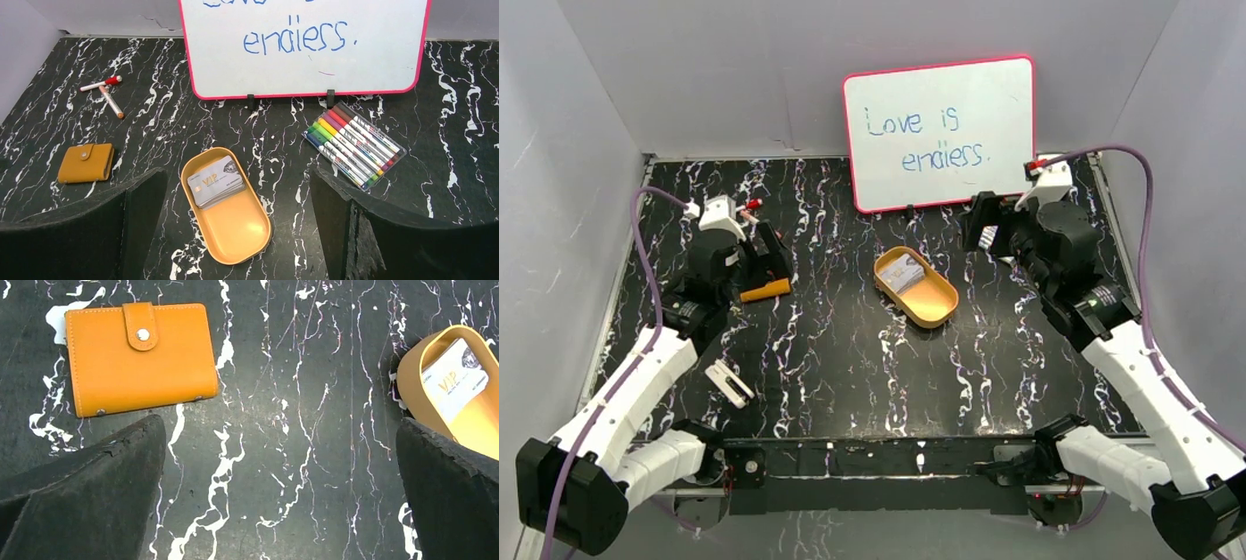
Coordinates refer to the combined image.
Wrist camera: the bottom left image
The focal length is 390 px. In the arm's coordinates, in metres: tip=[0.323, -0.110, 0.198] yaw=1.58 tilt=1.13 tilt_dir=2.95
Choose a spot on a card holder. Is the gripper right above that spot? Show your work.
Card holder: at (139, 357)
Going straight down, the gripper lands at: (196, 444)
Gap right in the picture ≈ -0.049 m
Gap up in the picture ≈ 0.061 m
Picture right, in the arm's axes = (cos(yaw), sin(yaw)) = (cos(1.58), sin(1.58)) = (-0.009, 1.000)
Picture up, in the arm's axes = (-sin(yaw), cos(yaw)) = (-1.000, -0.009)
Move = gap right * picture right + gap up * picture up = -0.049 * (-0.009, 1.000) + 0.061 * (-1.000, -0.009) = (-0.061, -0.050) m
New position = tip + move = (0.323, -0.110) + (-0.061, -0.050) = (0.262, -0.160) m
Distance to move = sqrt((-0.061)^2 + (-0.050)^2) = 0.079 m
Lined up (within 0.02 m)? 0.079 >= 0.02, so no
